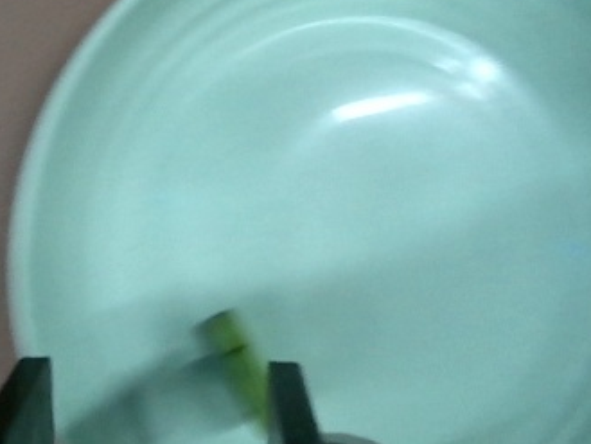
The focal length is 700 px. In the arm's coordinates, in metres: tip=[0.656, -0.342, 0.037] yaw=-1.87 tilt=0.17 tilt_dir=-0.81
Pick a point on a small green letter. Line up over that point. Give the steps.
Small green letter: pixel (236, 358)
Where the gripper would land: (155, 380)
Gap right in the picture ~ 0.023 m
Gap up in the picture ~ 0.006 m
Picture right, in the arm's axes = (cos(yaw), sin(yaw)) = (cos(-1.87), sin(-1.87)) = (-0.295, -0.956)
Picture up, in the arm's axes = (-sin(yaw), cos(yaw)) = (0.956, -0.295)
Move = gap right * picture right + gap up * picture up = 0.023 * (-0.295, -0.956) + 0.006 * (0.956, -0.295) = (-0.001, -0.024) m
Goal = tip + move = (0.656, -0.342) + (-0.001, -0.024) = (0.655, -0.366) m
Length of the move = sqrt((-0.001)**2 + (-0.024)**2) = 0.024 m
Lined up before the move (within 0.02 m)? 0.024 >= 0.02, so no
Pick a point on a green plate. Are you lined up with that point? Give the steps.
Green plate: pixel (430, 166)
Where the gripper would land: (155, 380)
Gap right in the picture ~ 0.083 m
Gap up in the picture ~ 0.060 m
Picture right, in the arm's axes = (cos(yaw), sin(yaw)) = (cos(-1.87), sin(-1.87)) = (-0.295, -0.956)
Picture up, in the arm's axes = (-sin(yaw), cos(yaw)) = (0.956, -0.295)
Move = gap right * picture right + gap up * picture up = 0.083 * (-0.295, -0.956) + 0.060 * (0.956, -0.295) = (0.033, -0.097) m
Goal = tip + move = (0.656, -0.342) + (0.033, -0.097) = (0.689, -0.439) m
Length of the move = sqrt(0.033**2 + (-0.097)**2) = 0.102 m
Lined up (within 0.02 m)? 0.102 >= 0.02, so no
